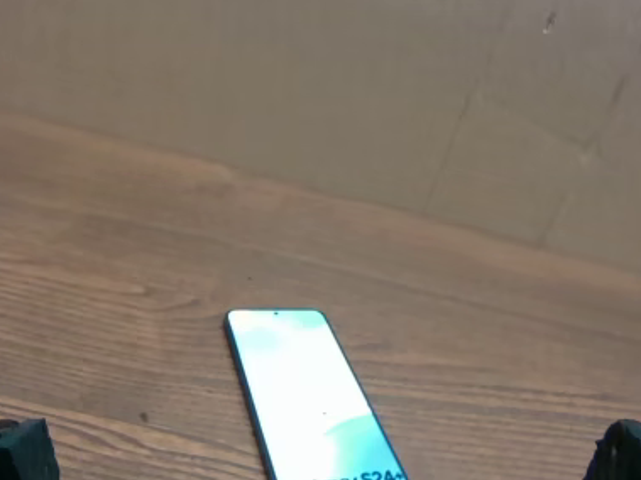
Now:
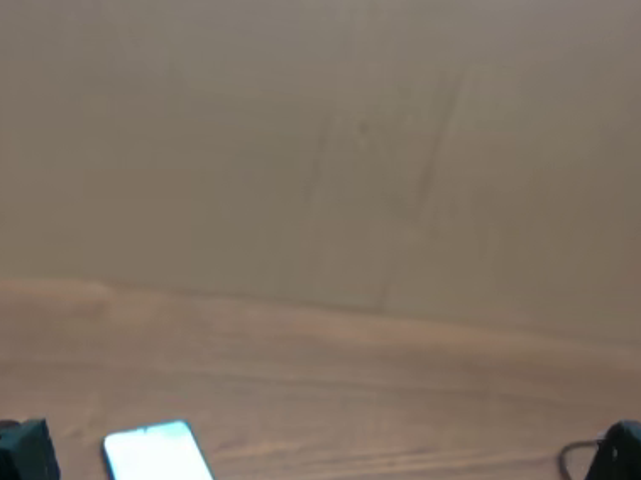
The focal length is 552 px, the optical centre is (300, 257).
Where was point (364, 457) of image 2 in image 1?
[535, 390]
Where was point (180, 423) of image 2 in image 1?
[315, 312]
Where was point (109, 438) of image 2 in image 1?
[233, 313]
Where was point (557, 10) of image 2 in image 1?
out of view
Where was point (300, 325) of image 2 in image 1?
[448, 242]
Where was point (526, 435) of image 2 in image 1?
out of view
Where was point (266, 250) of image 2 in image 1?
[417, 152]
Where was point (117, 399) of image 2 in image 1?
[243, 278]
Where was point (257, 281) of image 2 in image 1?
[401, 188]
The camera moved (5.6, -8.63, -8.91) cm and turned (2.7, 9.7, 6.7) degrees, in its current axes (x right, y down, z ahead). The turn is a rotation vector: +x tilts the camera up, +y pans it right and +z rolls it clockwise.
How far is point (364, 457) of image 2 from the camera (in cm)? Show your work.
Match in image 1: (535, 390)
Lens distortion: small
Corrected for the turn = (535, 390) rotated by (-2.7, -9.7, -6.7) degrees = (448, 388)
Shift in x = 448 − 364 = 84 px
Pixels from centre = 448 − 300 = 148 px
Depth = (focal length × move right − pixels from centre × move ahead) / shift = (552 × 5.6 − 148 × (-8.91)) / 84 = (3091.2 − (-1318.68)) / 84 = 4409.88 / 84 = 52.5 cm
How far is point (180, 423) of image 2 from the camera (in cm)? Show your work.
Match in image 1: (315, 312)
Lens distortion: small
Corrected for the turn = (315, 312) rotated by (-2.7, -9.7, -6.7) degrees = (229, 342)
Shift in y = 342 − 423 = -81 px
Pixels from centre = 342 − 257 = 85 px
Depth = (focal length × move down − pixels from centre × move ahead) / shift = (552 × (-8.63) − 85 × (-8.91)) / (-81) = (-4763.76 − (-757.35)) / (-81) = -4006.41 / (-81) = 49.5 cm
